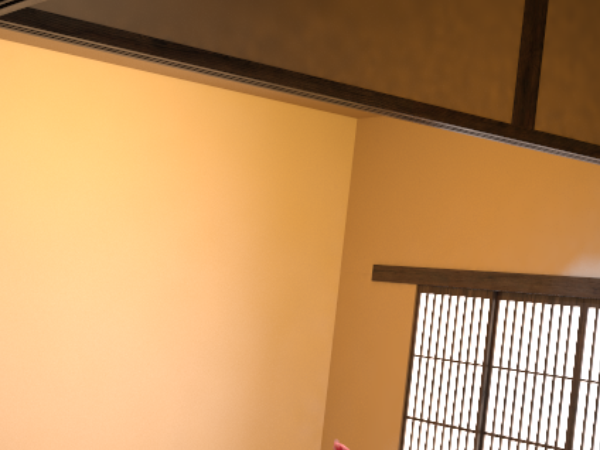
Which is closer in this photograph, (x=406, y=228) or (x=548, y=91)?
(x=548, y=91)

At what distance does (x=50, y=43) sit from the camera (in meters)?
6.92

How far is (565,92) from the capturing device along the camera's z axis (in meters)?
4.45

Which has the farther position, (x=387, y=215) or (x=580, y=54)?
(x=387, y=215)

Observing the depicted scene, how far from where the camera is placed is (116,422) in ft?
24.2

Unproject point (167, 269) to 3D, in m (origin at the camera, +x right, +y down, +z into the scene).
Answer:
(-0.80, 0.27, 7.56)

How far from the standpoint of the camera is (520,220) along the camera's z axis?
22.9 feet

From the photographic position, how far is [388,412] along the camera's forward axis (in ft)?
25.2

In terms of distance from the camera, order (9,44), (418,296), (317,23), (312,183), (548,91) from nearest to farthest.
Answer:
(317,23)
(548,91)
(9,44)
(418,296)
(312,183)

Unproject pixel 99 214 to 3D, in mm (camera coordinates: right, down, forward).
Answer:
(-1160, -58, 7306)

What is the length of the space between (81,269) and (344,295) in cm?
184

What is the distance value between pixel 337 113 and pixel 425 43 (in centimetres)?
417

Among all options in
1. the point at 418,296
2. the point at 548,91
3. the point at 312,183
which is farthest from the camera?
the point at 312,183

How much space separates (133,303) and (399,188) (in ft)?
5.93

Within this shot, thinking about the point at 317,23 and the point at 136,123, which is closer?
the point at 317,23

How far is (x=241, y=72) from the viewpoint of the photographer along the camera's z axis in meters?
3.68

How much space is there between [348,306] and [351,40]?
14.4ft

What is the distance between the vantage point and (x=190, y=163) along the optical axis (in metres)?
7.64

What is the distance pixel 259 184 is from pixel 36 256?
5.09 ft

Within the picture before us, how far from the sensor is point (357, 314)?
8073 millimetres

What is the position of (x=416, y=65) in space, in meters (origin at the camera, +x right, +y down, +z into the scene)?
(0.37, -0.51, 4.06)

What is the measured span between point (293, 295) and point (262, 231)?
0.48 meters

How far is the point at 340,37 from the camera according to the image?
3888mm
